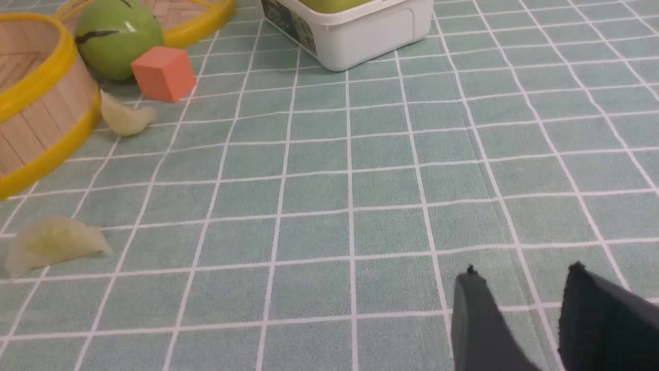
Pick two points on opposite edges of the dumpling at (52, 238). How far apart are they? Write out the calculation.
Physical size: about 3.2 cm
Endpoints: (47, 216), (59, 261)
Size in the image = sqrt((59 - 47)^2 + (261 - 216)^2) = 47 px
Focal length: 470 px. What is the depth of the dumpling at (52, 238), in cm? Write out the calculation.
Depth = focal length * physical size / size in the image = 470 * 3.2 / 47 = 32.0 cm
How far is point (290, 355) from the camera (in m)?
0.249
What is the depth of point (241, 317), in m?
0.269
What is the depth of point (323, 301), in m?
0.271
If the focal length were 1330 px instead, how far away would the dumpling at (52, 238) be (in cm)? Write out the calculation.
Depth = focal length * physical size / size in the image = 1330 * 3.2 / 47 = 90.6 cm
